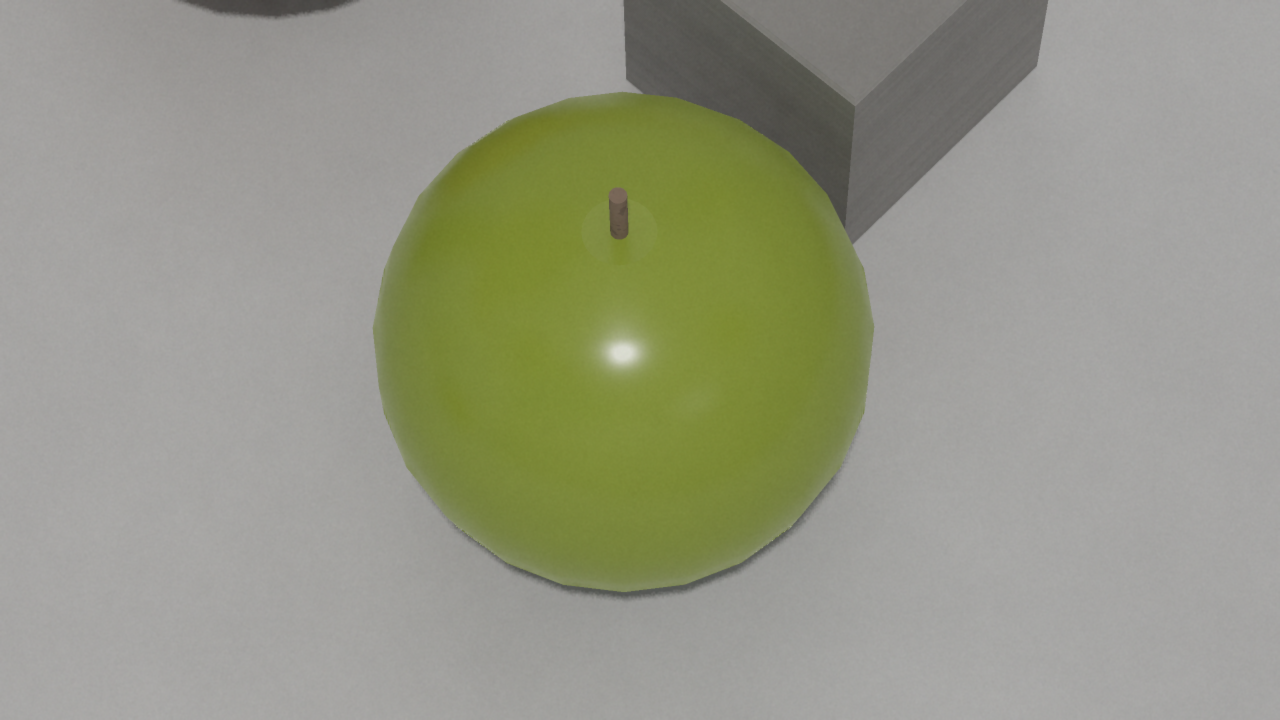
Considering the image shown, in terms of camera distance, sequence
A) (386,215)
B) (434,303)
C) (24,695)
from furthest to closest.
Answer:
(386,215) → (24,695) → (434,303)

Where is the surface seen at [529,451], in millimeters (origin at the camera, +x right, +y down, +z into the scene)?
(-15, 12, 468)

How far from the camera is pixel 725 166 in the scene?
0.477 meters

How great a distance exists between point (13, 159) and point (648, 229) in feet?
0.434

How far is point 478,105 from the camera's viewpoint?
0.555 metres

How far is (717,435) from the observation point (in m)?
0.467

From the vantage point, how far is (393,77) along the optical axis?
557 mm

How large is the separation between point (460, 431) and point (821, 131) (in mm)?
80

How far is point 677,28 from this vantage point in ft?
1.728

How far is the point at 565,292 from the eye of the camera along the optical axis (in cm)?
46.6

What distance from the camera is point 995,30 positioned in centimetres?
52.7

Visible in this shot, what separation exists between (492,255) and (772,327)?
4.0 cm

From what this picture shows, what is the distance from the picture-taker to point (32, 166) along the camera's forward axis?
0.551 m

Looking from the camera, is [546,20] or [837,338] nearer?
[837,338]

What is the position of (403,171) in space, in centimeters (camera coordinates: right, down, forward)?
(-3.8, -3.0, 54.9)

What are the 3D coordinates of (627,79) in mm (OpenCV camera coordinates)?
(-2, -45, 555)

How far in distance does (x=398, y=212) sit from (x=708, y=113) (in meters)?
0.076

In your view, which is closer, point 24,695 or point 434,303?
point 434,303

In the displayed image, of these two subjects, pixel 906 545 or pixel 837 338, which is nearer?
pixel 837 338

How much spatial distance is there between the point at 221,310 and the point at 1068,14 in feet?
0.479

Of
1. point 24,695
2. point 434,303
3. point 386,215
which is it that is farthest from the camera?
point 386,215

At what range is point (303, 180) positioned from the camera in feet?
1.801

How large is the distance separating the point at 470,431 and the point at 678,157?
1.88 inches
